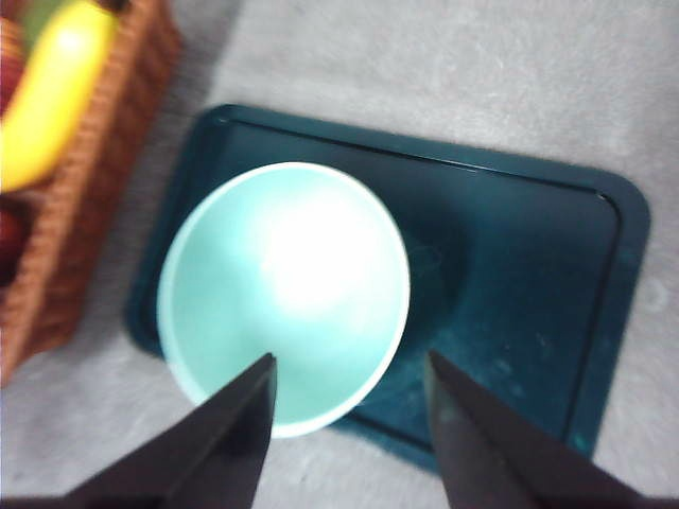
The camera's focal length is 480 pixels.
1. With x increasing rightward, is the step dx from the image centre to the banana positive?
no
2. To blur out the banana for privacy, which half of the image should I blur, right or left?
left
